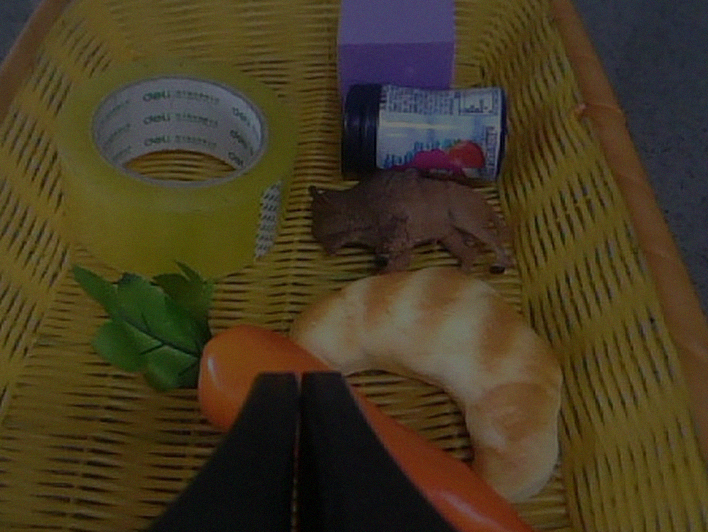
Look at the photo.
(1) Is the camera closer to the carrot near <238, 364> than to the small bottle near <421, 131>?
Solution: Yes.
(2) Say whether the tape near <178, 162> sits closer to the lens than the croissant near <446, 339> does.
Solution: No.
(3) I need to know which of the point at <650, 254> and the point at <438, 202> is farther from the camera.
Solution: point at <438, 202>
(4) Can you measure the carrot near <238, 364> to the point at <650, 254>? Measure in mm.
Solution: 156
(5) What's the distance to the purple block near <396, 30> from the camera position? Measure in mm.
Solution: 399
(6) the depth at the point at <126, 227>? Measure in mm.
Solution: 328
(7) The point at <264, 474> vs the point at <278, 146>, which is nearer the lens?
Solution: point at <264, 474>
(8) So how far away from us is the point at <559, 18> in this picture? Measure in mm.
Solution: 414
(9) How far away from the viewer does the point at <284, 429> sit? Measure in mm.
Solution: 94
